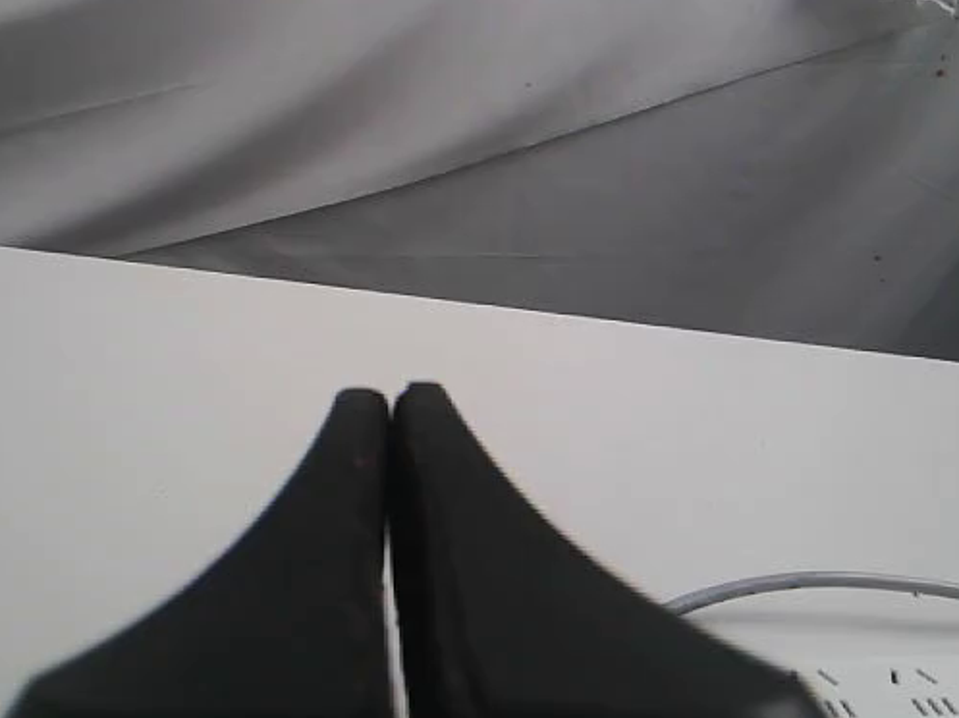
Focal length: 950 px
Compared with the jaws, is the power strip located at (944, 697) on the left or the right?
Right.
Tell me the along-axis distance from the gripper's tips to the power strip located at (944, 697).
16.6 cm.
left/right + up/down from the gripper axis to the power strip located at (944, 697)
Right: 20.3 cm, down: 20.6 cm.
